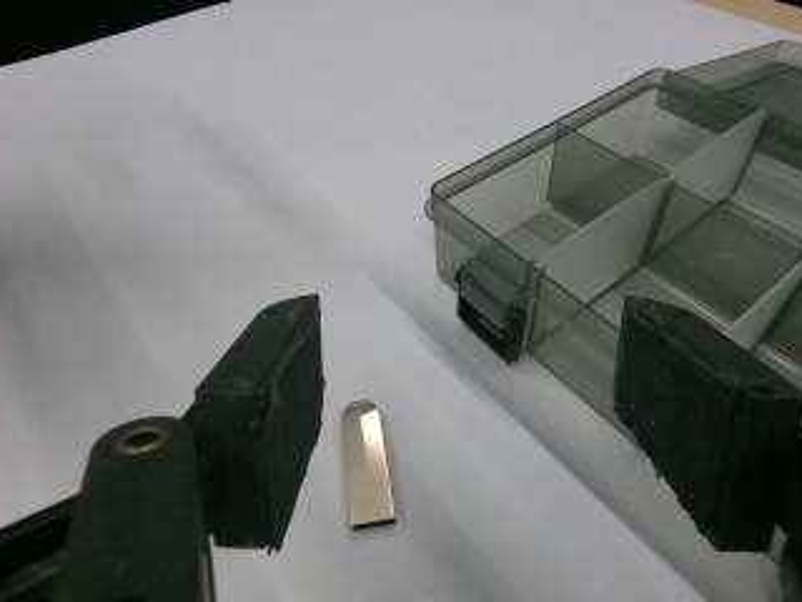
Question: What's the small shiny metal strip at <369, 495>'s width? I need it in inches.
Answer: Maybe 0.5 inches.

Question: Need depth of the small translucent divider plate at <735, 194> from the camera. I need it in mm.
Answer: I'd estimate 230 millimeters.

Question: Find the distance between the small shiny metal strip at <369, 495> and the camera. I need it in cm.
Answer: Maybe 15.2 centimeters.

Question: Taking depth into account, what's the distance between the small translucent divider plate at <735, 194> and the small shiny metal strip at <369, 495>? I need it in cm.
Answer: The distance is about 19.4 centimeters.

